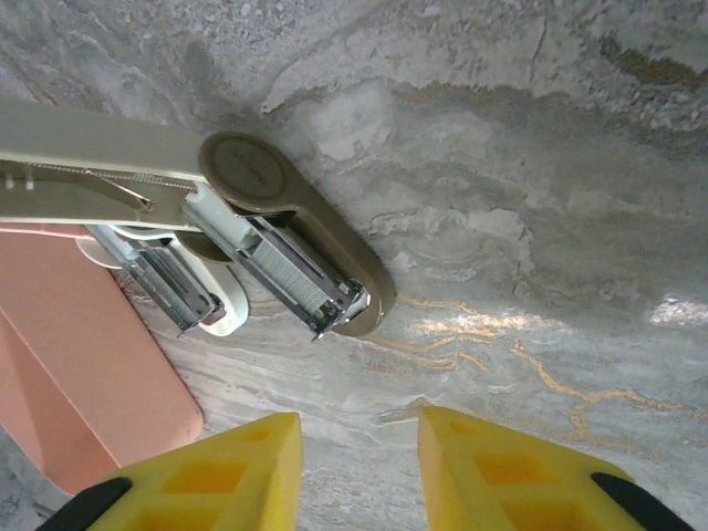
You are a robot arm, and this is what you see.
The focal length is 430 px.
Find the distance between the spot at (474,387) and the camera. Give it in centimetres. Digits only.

12.4

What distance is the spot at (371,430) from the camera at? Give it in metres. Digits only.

0.156

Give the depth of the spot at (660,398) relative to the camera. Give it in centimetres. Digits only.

9.9

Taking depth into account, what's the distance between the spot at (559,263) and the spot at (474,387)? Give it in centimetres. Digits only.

4.6

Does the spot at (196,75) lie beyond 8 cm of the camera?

yep

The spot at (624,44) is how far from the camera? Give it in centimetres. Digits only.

7.4

